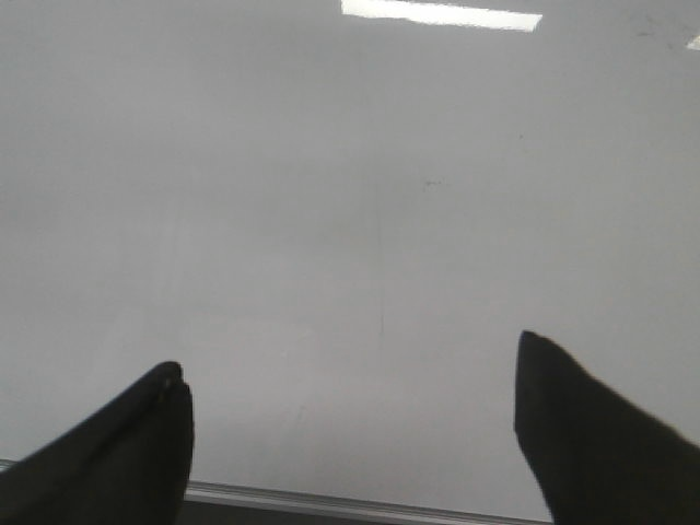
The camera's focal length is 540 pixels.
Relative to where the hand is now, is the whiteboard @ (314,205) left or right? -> Left
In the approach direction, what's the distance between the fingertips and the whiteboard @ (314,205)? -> 20.9 centimeters
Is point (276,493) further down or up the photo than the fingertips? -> Down
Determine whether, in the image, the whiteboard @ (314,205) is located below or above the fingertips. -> Above
